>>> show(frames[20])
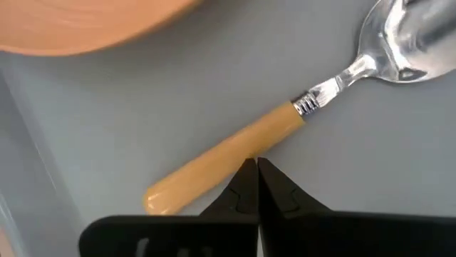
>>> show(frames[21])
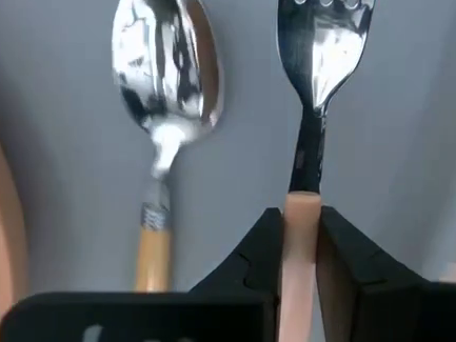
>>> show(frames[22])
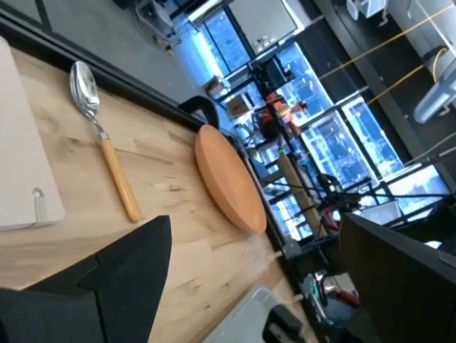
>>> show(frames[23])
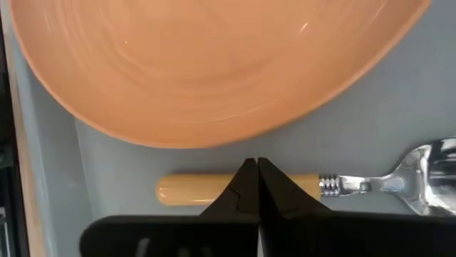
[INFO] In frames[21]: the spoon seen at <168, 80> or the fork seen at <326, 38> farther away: spoon
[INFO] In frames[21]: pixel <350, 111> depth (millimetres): 132
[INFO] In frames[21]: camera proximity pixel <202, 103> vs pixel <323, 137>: pixel <323, 137>
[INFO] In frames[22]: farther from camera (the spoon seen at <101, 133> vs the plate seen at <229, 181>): plate
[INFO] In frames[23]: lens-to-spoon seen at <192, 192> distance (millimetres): 140
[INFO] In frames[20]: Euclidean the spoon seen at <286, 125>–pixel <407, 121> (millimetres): 55
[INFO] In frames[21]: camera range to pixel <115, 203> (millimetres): 168
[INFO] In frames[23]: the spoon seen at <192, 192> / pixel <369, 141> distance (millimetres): 102
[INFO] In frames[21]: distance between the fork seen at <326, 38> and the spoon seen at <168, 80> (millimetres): 65
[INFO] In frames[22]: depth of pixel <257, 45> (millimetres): 4510
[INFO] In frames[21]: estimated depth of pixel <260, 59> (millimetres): 132
